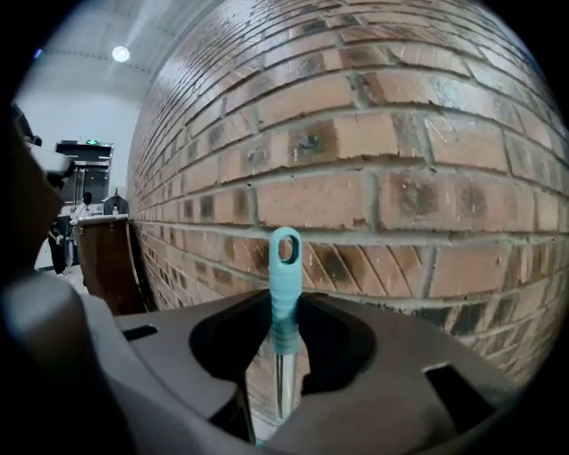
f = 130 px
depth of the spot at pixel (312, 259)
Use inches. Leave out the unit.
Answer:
5.2
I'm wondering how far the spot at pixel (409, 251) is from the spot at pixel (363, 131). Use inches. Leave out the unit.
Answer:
4.4
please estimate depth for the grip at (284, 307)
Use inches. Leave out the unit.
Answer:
3.8
